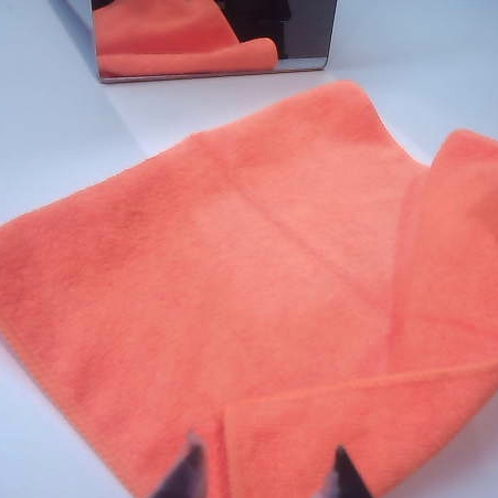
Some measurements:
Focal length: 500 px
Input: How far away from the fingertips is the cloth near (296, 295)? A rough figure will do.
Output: 18 centimeters
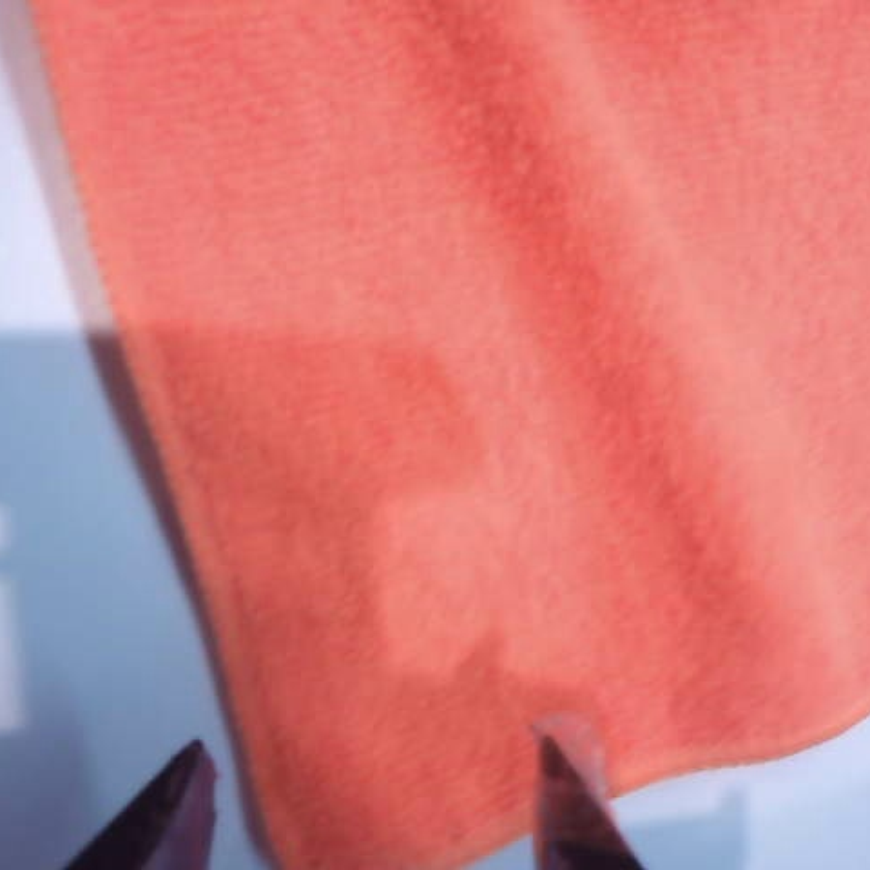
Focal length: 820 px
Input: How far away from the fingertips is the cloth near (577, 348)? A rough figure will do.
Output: 7 centimeters
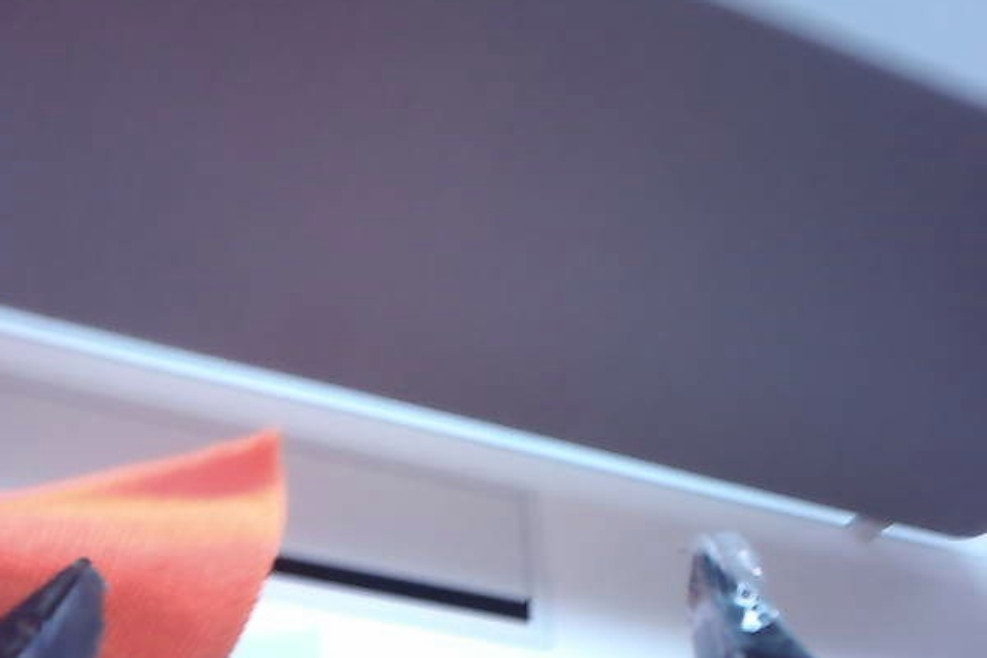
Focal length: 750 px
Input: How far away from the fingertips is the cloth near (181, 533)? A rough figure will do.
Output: 13 centimeters
